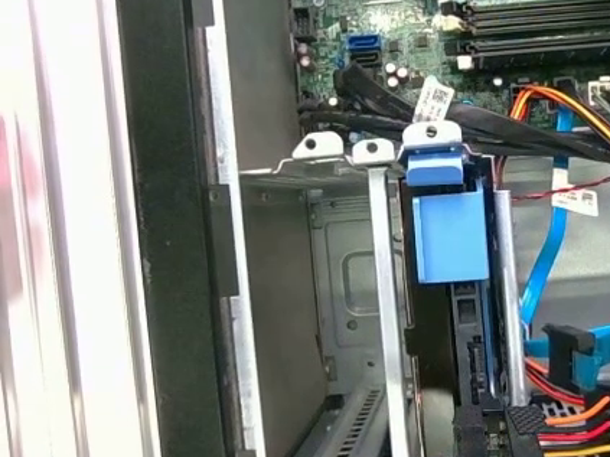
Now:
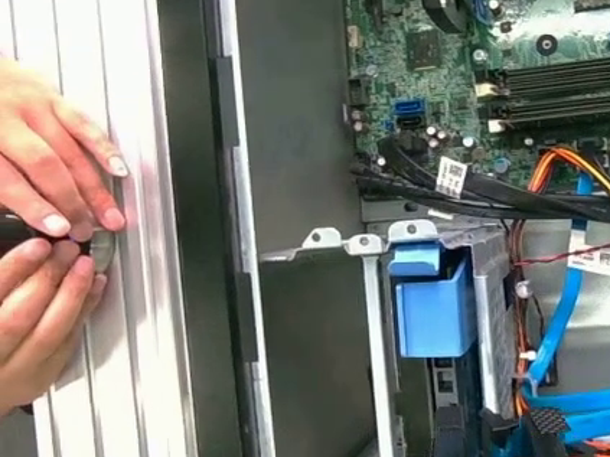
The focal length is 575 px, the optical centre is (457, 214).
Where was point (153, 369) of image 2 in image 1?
[32, 359]
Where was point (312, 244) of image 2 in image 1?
[305, 153]
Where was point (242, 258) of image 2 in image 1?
[219, 167]
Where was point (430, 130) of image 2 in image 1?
[389, 67]
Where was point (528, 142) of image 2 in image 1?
[497, 82]
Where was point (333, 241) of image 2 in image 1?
[333, 148]
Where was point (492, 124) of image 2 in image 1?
[462, 60]
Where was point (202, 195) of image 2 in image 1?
[167, 83]
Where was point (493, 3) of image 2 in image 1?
out of view
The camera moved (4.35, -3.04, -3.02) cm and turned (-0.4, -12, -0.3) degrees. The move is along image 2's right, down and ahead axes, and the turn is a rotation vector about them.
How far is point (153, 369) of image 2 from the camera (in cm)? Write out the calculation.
Same point in image 1: (32, 359)
Lens distortion: too large to triangulate
Depth by eye: about 41.4 cm
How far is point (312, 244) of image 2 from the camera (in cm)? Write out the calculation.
Same point in image 1: (305, 153)
Lens distortion: small
Corrected for the turn = (305, 153) rotated by (0.4, 12, 0.3) degrees = (429, 150)
Shift in x = 429 - 312 = 117 px
Pixels from centre = 429 - 457 = -28 px
Depth = (focal length * move right - pixels from centre * move ahead) / shift = (575 * 4.35 - (-28) * (-3.02)) / 117 = (2501.25 - 84.56) / 117 = 2416.69 / 117 = 20.7 cm
